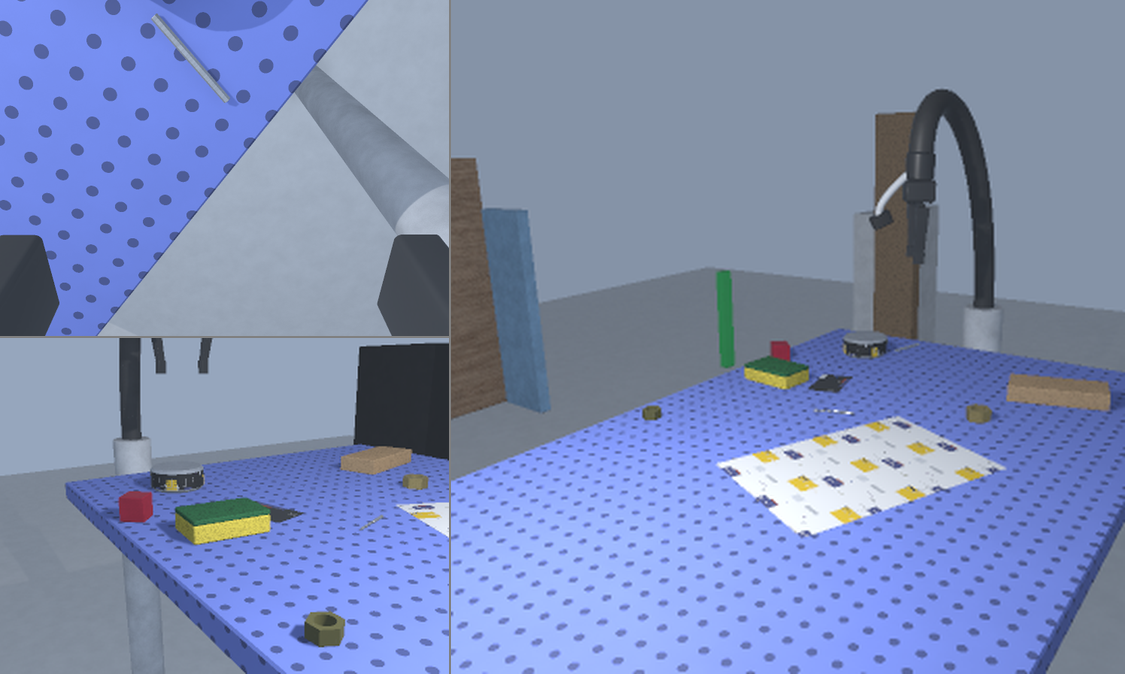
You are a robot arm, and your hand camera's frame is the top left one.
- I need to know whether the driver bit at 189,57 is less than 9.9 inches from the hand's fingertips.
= yes
